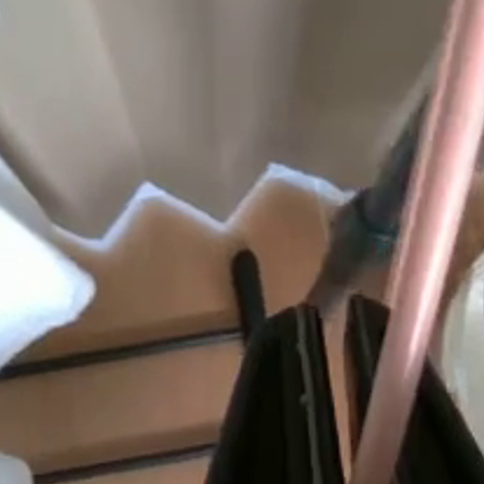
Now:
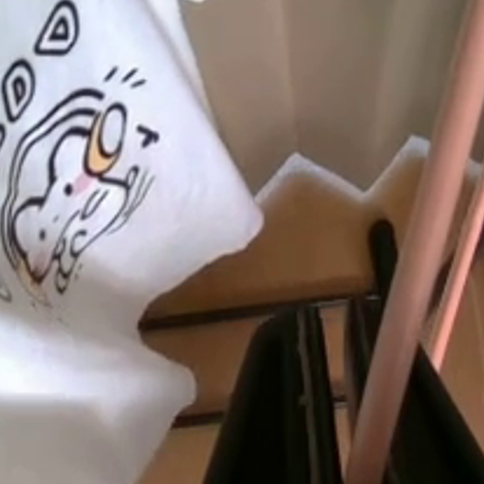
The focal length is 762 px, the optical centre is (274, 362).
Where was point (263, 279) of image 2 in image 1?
[121, 321]
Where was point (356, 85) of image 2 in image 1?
[197, 113]
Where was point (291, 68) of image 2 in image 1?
[121, 100]
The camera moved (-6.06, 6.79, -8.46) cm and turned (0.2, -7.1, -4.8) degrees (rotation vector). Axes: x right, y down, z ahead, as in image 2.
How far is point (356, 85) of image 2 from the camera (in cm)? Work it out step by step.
Same point in image 1: (197, 113)
Lens distortion: small
Corrected for the turn = (197, 113) rotated by (-0.2, 7.1, 4.8) degrees = (312, 115)
Shift in x = 312 - 356 = -44 px
Pixels from centre = 312 - 274 = 38 px
Depth = (focal length × move right - pixels from centre × move ahead) / shift = (762 × (-6.06) - 38 × (-8.46)) / (-44) = (-4617.72 - (-321.48)) / (-44) = -4296.24 / (-44) = 97.6 cm
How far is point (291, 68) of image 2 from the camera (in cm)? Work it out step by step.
Same point in image 1: (121, 100)
Lens distortion: small
Corrected for the turn = (121, 100) rotated by (-0.2, 7.1, 4.8) degrees = (239, 99)
Shift in x = 239 - 291 = -52 px
Pixels from centre = 239 - 274 = -35 px
Depth = (focal length × move right - pixels from centre × move ahead) / shift = (762 × (-6.06) - (-35) × (-8.46)) / (-52) = (-4617.72 - 296.1) / (-52) = -4913.82 / (-52) = 94.5 cm
